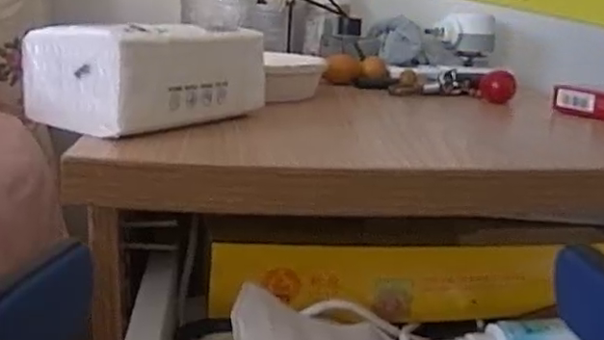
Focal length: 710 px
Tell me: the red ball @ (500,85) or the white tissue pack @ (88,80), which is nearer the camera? Going with the white tissue pack.
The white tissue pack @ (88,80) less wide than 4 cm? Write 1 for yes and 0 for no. 0
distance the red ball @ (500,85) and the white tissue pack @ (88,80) About 36.2 cm apart.
